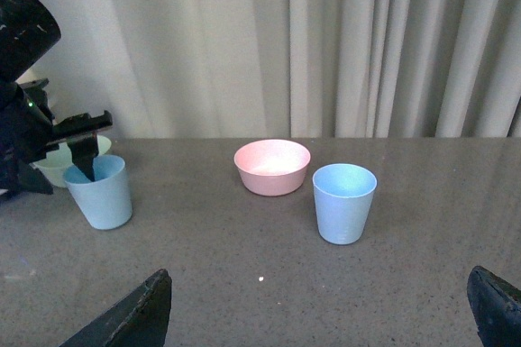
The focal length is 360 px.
the cup @ (x=345, y=187) L/R - Right.
